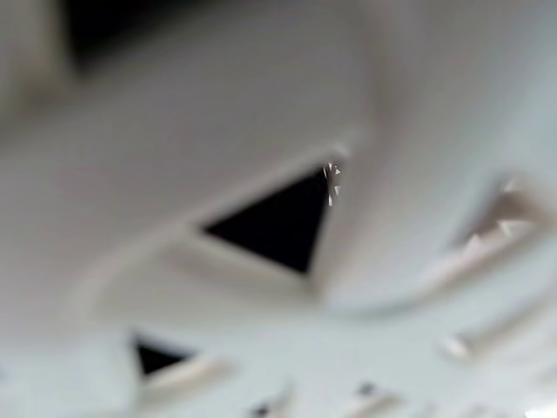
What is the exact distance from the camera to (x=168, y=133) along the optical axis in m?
0.04

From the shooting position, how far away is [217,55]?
42 millimetres

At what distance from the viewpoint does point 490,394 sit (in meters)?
0.09

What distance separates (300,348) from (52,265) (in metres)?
0.06

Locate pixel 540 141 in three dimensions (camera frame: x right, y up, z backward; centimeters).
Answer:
(5.0, 1.5, -4.9)

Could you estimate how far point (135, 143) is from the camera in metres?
0.04

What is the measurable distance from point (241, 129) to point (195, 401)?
0.232 ft

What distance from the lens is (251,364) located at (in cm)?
7.1

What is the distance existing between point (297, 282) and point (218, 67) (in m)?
0.04

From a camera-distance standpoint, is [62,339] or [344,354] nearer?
[62,339]

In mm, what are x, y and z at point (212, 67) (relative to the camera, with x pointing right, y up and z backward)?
(-8, 24, -42)

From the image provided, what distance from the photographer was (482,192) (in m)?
0.06

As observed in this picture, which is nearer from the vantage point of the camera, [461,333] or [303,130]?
[303,130]

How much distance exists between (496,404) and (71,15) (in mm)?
165

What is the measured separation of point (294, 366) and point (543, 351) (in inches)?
2.87

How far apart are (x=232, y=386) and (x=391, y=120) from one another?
75 millimetres

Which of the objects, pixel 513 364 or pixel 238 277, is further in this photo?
pixel 513 364

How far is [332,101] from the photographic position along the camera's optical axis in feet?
0.15

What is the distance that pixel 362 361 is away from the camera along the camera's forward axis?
0.252 feet

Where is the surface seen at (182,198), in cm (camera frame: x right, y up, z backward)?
(-1.4, 0.4, -4.8)

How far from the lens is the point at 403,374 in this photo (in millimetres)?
81
